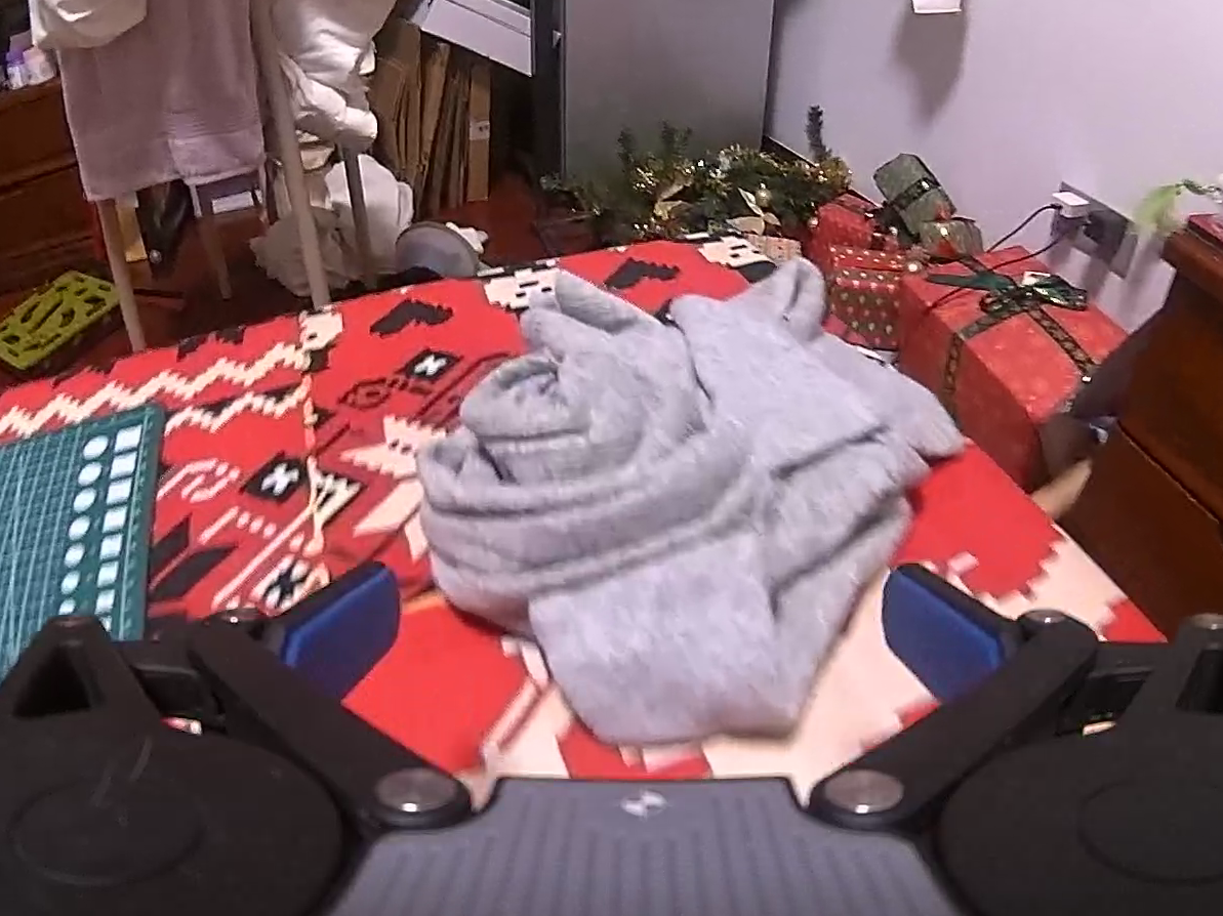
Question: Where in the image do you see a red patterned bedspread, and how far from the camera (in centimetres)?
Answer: column 341, row 369, 34.8 centimeters

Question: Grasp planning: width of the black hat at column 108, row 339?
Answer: not in frame

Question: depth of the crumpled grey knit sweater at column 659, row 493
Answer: 21.6 centimeters

